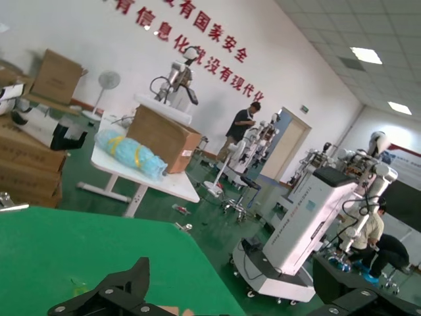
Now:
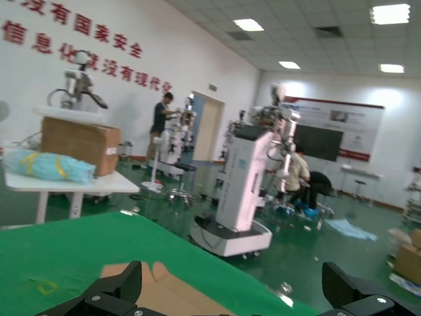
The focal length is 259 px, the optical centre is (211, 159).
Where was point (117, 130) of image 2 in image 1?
[198, 134]
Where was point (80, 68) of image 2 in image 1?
[186, 62]
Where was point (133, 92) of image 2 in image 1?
[225, 93]
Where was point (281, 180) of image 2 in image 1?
[350, 240]
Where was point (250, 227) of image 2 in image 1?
[296, 273]
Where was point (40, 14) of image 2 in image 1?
[170, 6]
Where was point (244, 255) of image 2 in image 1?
[279, 299]
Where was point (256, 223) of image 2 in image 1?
[304, 271]
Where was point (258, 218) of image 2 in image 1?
[308, 262]
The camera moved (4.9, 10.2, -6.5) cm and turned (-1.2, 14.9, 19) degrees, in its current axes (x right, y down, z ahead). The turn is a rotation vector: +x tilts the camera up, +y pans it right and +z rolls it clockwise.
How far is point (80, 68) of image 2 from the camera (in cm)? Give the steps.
In image 1: (186, 62)
Lens distortion: small
With the camera's turn undone = (186, 62) rotated by (1.2, -14.9, -19) degrees = (80, 74)
Disparity in y = 74 − 68 = 6 px, too small to triangulate
Estimated depth ≈ 292.0 cm
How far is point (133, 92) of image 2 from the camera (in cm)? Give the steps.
In image 1: (225, 93)
Lens distortion: small
With the camera's turn undone = (225, 93) rotated by (1.2, -14.9, -19) degrees = (134, 95)
Disparity in y = 95 − 92 = 3 px, too small to triangulate
Estimated depth ≈ 566.0 cm
